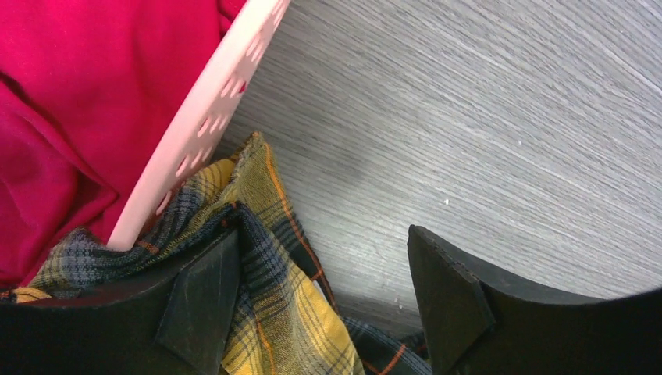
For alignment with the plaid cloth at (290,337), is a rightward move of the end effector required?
No
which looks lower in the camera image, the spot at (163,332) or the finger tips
The spot at (163,332)
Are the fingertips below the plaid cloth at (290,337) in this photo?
No
